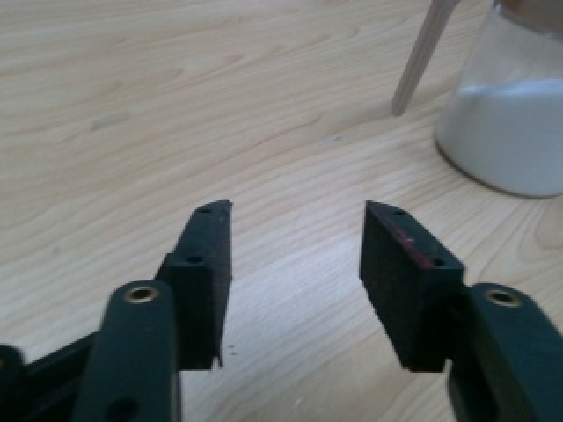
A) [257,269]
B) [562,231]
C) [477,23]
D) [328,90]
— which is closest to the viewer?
[257,269]

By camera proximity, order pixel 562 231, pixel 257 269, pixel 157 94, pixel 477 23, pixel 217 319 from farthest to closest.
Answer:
pixel 477 23
pixel 157 94
pixel 562 231
pixel 257 269
pixel 217 319

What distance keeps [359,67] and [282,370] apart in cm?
23.1

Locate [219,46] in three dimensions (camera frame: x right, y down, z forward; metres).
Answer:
(-0.048, -0.126, 0.288)

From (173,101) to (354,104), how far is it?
0.115 metres

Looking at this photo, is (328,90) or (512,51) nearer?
(512,51)

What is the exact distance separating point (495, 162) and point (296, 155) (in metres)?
0.100

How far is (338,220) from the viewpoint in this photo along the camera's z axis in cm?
17.8

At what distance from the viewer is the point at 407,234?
0.084m

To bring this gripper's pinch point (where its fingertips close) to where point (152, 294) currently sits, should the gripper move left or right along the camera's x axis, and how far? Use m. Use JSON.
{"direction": "left", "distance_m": 0.028}

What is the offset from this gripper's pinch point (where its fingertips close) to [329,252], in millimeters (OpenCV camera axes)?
(17, 11, 52)

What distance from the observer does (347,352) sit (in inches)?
5.31

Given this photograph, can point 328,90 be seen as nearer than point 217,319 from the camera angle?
No

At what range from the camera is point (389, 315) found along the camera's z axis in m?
0.087

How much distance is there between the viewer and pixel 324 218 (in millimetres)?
177

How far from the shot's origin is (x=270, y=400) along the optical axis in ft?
0.397

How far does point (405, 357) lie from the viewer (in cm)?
8.0

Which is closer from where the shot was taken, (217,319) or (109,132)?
(217,319)

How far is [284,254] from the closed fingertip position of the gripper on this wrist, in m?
0.050

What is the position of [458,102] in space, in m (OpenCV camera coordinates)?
(0.092, -0.057, 0.204)

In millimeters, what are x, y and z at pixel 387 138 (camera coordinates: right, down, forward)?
(62, -43, 228)

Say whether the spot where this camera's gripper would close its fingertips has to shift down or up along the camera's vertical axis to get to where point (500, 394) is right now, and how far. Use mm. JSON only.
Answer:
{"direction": "down", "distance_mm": 19}

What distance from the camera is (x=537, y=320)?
63 millimetres

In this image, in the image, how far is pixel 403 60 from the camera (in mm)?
301

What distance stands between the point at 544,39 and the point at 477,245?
88 mm

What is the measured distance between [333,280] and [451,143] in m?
0.112

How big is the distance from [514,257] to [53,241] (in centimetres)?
19.9
